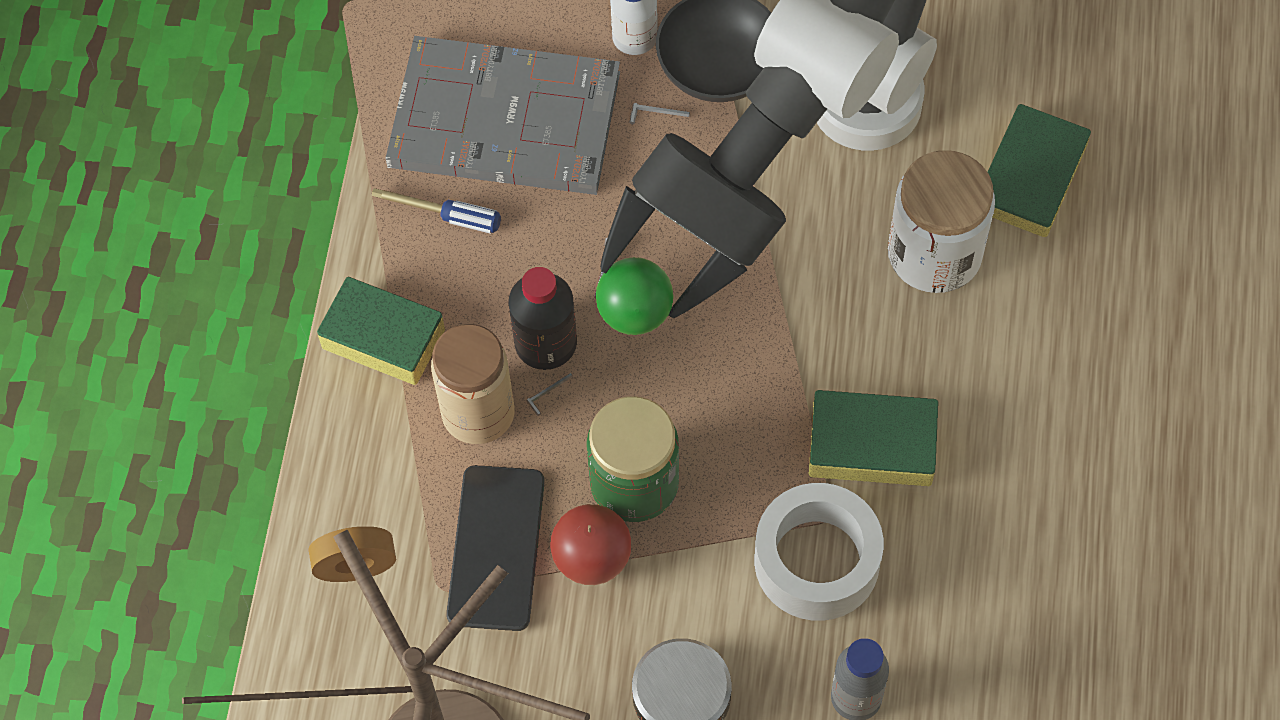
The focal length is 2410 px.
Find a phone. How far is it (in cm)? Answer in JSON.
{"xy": [495, 539], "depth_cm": 213.9}
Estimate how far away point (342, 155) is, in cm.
330.8
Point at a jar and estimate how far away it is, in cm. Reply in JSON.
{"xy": [941, 221], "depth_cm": 214.2}
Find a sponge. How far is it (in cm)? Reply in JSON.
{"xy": [873, 438], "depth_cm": 214.6}
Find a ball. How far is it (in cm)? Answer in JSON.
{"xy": [634, 296], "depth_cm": 204.0}
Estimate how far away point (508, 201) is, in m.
2.296
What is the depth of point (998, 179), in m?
2.271
